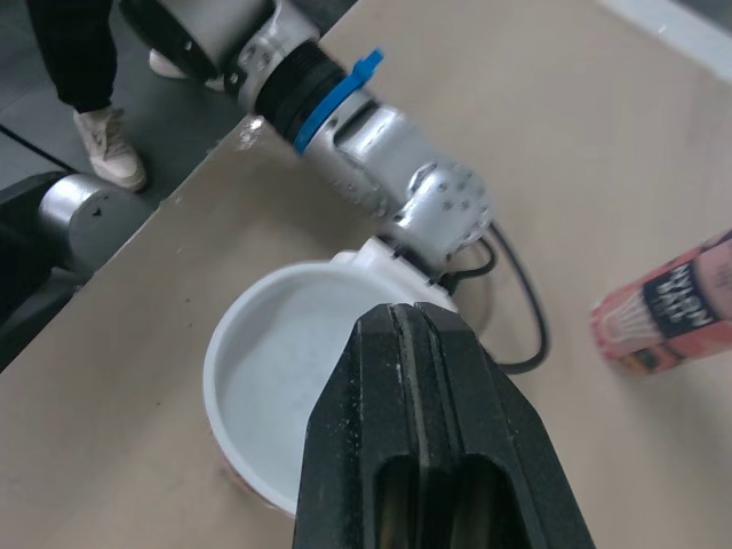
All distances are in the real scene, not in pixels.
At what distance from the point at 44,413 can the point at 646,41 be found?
64.5 centimetres

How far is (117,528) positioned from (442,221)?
8.64 inches

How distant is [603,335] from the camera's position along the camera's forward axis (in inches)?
12.43

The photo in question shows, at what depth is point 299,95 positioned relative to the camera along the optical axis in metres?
0.250

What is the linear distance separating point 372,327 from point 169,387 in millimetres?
195

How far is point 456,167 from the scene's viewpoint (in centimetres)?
25.7

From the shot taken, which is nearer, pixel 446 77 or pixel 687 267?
pixel 687 267

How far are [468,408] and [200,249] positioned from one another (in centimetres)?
23.9

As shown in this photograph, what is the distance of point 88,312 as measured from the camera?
23.9cm

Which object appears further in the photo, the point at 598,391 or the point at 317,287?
the point at 598,391

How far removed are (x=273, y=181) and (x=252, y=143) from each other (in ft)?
0.109

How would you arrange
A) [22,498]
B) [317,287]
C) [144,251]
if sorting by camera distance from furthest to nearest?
[144,251] > [22,498] > [317,287]

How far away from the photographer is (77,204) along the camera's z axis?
36.9 cm

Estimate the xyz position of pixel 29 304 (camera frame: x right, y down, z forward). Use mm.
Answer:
(-276, 23, 360)

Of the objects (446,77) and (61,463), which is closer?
(61,463)

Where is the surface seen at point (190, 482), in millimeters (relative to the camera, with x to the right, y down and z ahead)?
(-88, 102, 220)

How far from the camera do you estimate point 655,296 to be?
0.890ft

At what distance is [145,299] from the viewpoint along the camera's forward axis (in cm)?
24.9

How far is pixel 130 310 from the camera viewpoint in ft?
0.804

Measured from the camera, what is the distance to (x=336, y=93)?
247mm

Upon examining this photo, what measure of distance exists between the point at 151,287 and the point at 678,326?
30.8cm

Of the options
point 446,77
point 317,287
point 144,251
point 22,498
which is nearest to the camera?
point 317,287

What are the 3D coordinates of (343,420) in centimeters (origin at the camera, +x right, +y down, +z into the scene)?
(-0.3, 2.0, 6.3)
